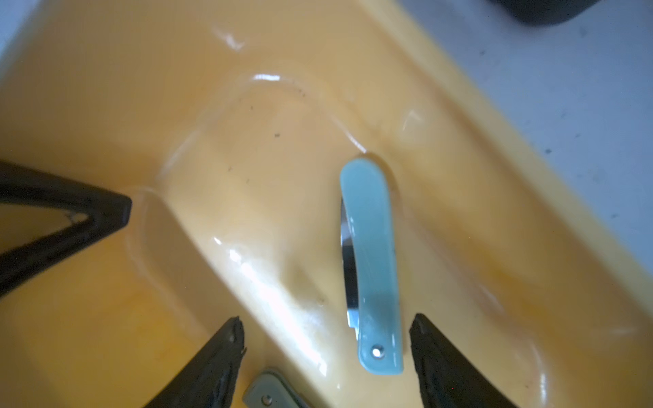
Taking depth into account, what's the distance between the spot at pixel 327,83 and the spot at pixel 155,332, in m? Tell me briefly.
Just about 0.155 metres.
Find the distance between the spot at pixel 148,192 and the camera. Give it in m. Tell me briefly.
0.131 metres.
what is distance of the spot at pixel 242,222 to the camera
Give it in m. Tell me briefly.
Around 0.127 metres.
